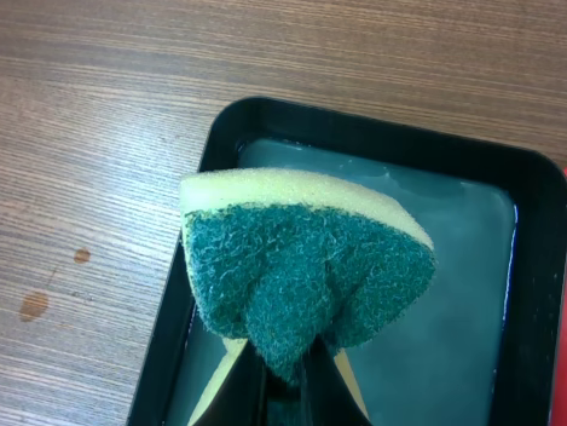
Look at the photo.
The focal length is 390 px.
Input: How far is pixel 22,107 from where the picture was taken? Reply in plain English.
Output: That's 269 millimetres.
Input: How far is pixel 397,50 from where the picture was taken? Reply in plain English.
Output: That's 257 millimetres.
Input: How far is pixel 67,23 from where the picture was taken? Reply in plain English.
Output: That's 280 millimetres.
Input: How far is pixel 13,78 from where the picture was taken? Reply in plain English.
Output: That's 274 millimetres.
